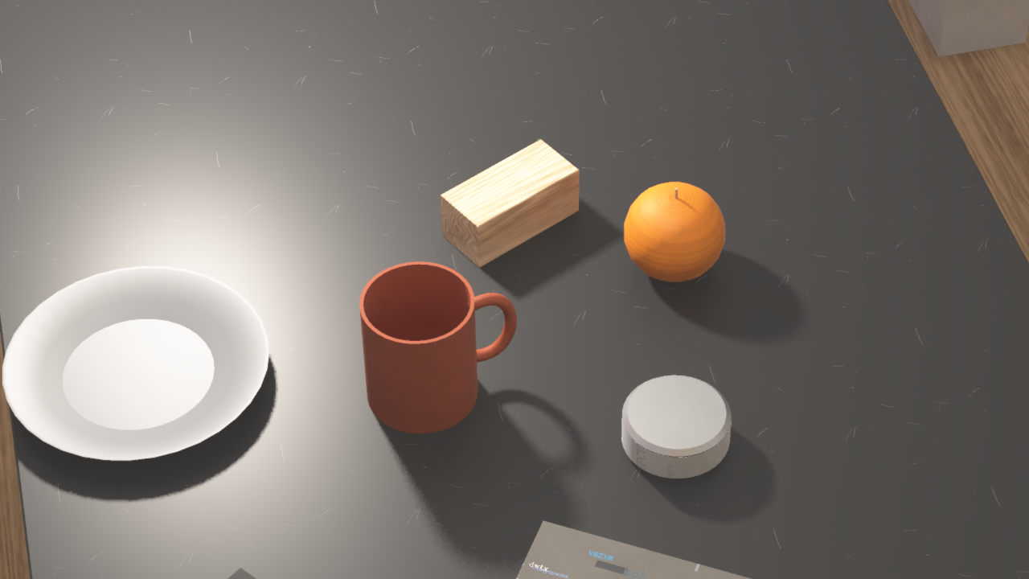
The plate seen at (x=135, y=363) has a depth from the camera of 2.04 metres.
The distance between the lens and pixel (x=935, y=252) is 2.12 metres.
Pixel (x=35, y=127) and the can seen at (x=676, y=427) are 0.68 metres apart.
